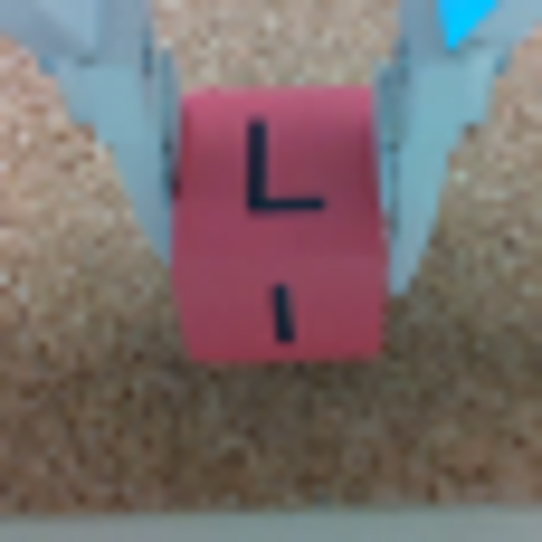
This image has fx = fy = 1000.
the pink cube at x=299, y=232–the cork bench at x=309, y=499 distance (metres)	0.049
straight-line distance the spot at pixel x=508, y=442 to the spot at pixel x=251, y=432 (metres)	0.047
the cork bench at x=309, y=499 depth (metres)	0.181
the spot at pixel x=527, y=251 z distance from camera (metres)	0.202
